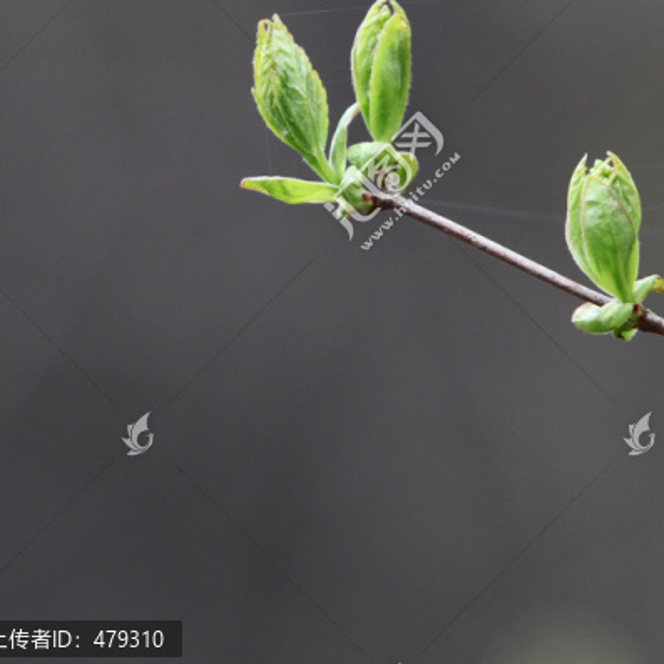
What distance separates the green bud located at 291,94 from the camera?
~0.165 meters.

